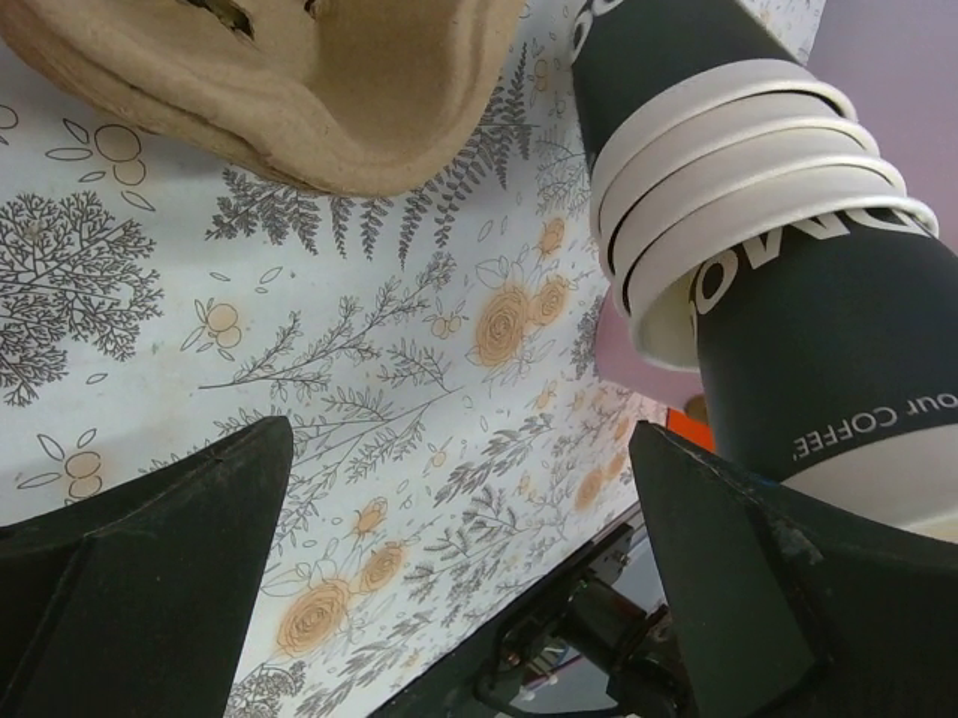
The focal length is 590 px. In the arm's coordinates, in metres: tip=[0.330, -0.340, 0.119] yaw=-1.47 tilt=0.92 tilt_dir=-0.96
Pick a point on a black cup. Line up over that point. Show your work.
Black cup: pixel (827, 337)
Spot straight below the gripper: (256, 332)
Error right in the picture ≈ 0.046 m
Error up in the picture ≈ 0.033 m
Picture right, in the arm's axes = (cos(yaw), sin(yaw)) = (cos(-1.47), sin(-1.47)) = (0.101, -0.995)
Picture up, in the arm's axes = (-sin(yaw), cos(yaw)) = (0.995, 0.101)
Move = error right × picture right + error up × picture up = 0.046 × (0.101, -0.995) + 0.033 × (0.995, 0.101) = (0.037, -0.042) m
Goal = tip + move = (0.330, -0.340) + (0.037, -0.042) = (0.367, -0.382) m
Distance to move = √(0.037² + (-0.042)²) = 0.056 m
Already lined up (within 0.02 m)? 0.056 ≥ 0.02, so no
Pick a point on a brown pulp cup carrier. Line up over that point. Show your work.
Brown pulp cup carrier: pixel (364, 81)
Spot straight below the gripper: (256, 332)
Error right in the picture ≈ 0.010 m
Error up in the picture ≈ 0.080 m
Picture right, in the arm's axes = (cos(yaw), sin(yaw)) = (cos(-1.47), sin(-1.47)) = (0.101, -0.995)
Picture up, in the arm's axes = (-sin(yaw), cos(yaw)) = (0.995, 0.101)
Move = error right × picture right + error up × picture up = 0.010 × (0.101, -0.995) + 0.080 × (0.995, 0.101) = (0.081, -0.002) m
Goal = tip + move = (0.330, -0.340) + (0.081, -0.002) = (0.411, -0.342) m
Distance to move = √(0.081² + (-0.002)²) = 0.081 m
Already lined up (within 0.02 m)? 0.081 ≥ 0.02, so no
